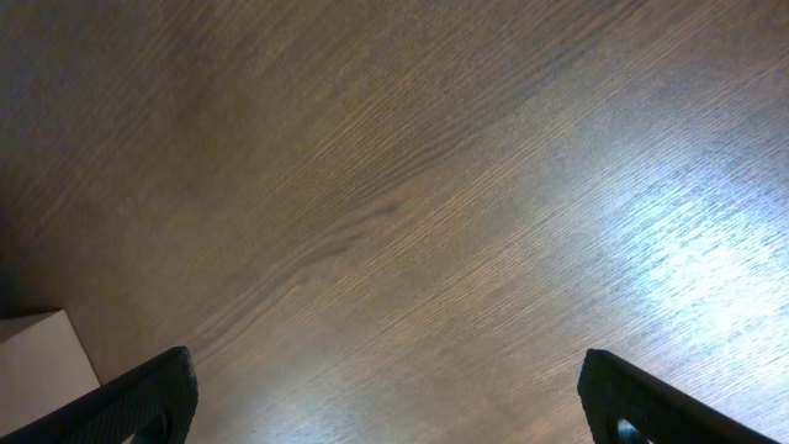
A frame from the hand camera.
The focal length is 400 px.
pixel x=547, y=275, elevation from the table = 0.00m
